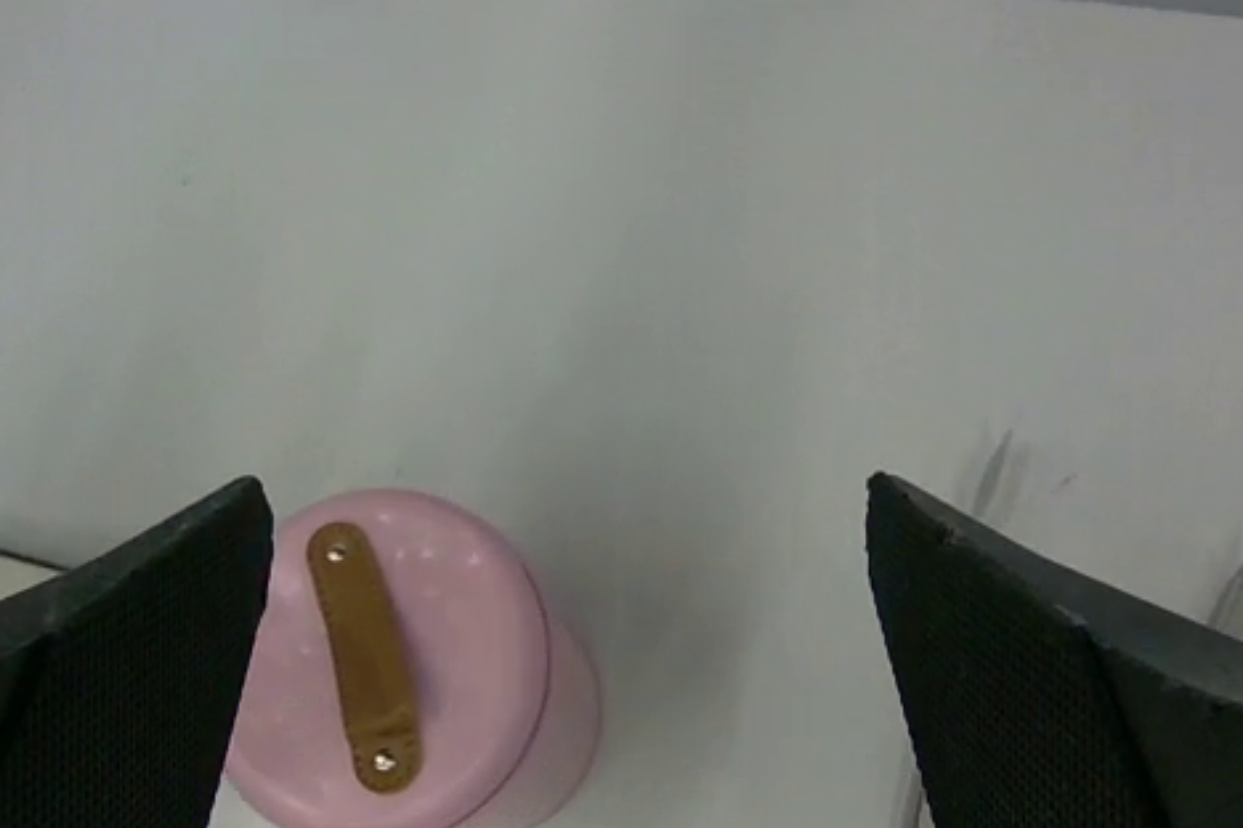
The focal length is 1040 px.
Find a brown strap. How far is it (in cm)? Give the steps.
Location: (375, 686)
Edges: (339, 524), (397, 792)
Apparent size = √((397 - 339)² + (792 - 524)²) = 274 px
True size ≈ 8.0 cm
Distance = focal length × true size / apparent size = 1040 × 8.0 / 274 = 30.4 cm
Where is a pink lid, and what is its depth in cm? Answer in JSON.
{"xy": [468, 609], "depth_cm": 30.9}
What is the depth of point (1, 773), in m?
0.08
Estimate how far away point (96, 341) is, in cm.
56.2
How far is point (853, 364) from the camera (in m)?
0.50
